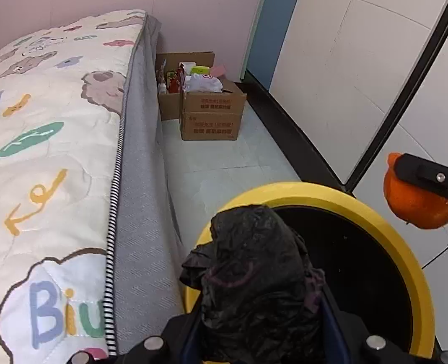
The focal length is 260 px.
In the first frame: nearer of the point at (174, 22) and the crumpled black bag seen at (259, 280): The crumpled black bag seen at (259, 280)
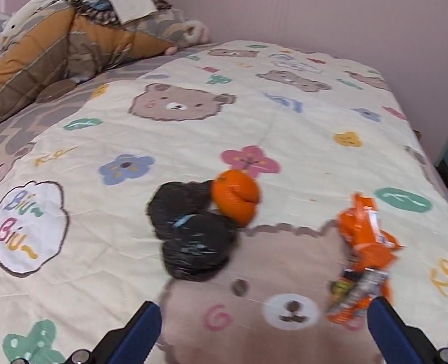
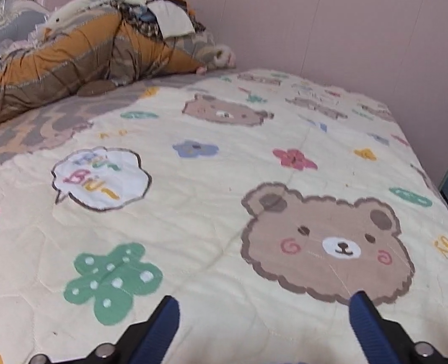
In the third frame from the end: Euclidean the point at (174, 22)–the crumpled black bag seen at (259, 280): 160 cm
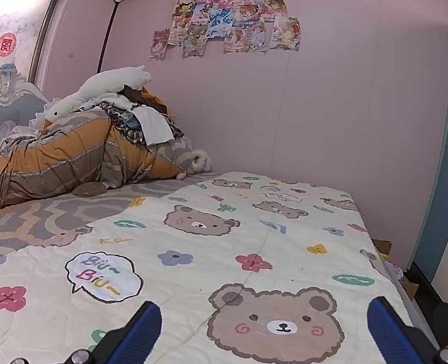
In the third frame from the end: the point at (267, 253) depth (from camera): 24 cm
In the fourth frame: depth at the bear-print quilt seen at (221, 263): 55 cm
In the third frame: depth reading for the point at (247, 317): 19 cm
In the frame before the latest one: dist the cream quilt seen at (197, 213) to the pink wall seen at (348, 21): 162 cm
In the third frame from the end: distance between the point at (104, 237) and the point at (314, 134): 38 cm
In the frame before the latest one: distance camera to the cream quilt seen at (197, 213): 30 cm
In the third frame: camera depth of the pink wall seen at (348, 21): 125 cm
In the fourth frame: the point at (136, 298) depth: 39 cm
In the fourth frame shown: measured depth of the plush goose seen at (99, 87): 140 cm
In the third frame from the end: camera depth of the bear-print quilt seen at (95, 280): 22 cm
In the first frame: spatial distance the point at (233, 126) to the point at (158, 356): 124 cm
